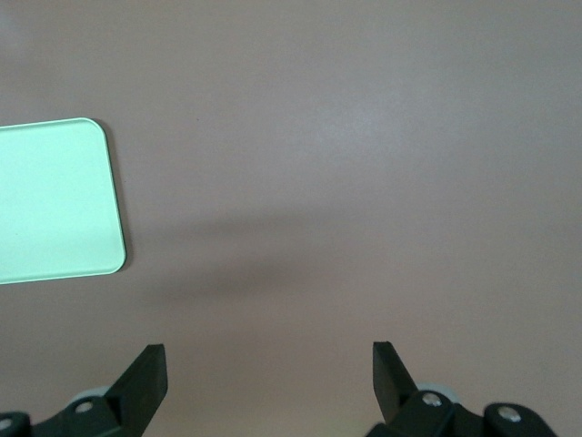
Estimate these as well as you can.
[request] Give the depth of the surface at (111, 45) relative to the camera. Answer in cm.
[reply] 56.3 cm.
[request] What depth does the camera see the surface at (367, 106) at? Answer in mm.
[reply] 566 mm.
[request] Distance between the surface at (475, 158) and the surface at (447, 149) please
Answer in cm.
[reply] 4.8 cm.
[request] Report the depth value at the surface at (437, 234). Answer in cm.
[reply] 59.4 cm.
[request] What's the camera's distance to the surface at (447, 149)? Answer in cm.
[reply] 57.3 cm.
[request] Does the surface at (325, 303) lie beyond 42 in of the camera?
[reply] No.
